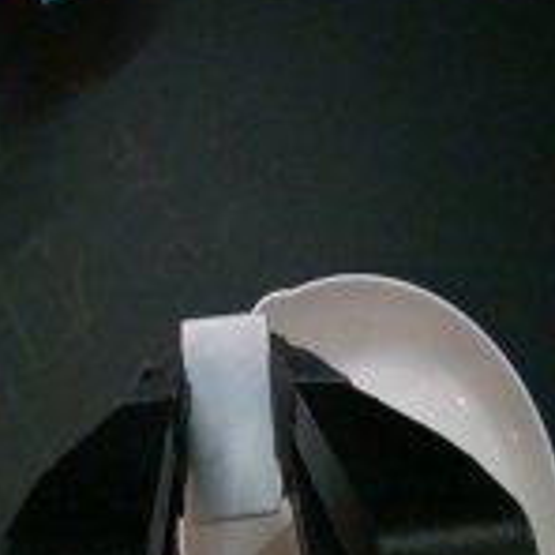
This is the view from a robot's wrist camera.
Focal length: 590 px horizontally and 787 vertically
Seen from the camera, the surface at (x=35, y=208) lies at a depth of 0.26 meters.
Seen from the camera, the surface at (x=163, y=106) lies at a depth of 0.27 meters.
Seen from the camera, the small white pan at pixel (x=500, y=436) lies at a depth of 0.21 meters.
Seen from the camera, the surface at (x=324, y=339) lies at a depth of 0.22 meters.
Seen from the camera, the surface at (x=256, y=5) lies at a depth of 0.29 meters.
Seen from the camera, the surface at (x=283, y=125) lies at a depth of 0.26 meters.
